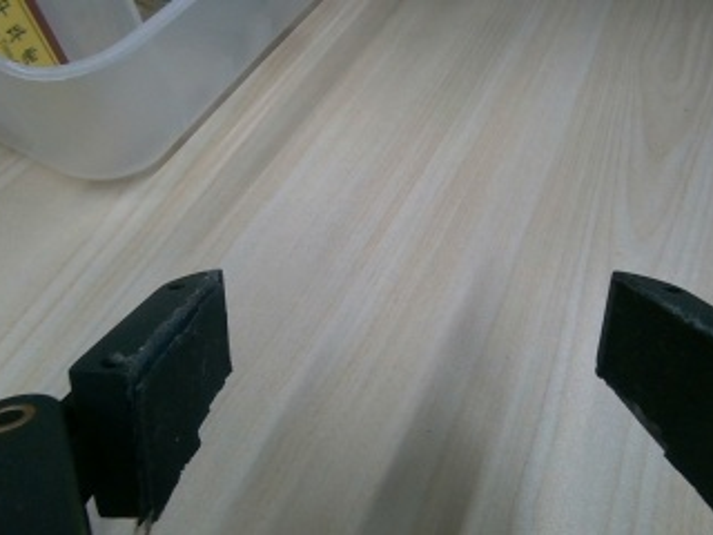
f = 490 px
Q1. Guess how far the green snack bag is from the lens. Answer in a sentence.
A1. I can't spot any green snack bag.

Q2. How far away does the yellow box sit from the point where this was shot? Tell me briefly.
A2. 5.3 inches or so.

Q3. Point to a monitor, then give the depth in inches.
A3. I don't see a monitor.

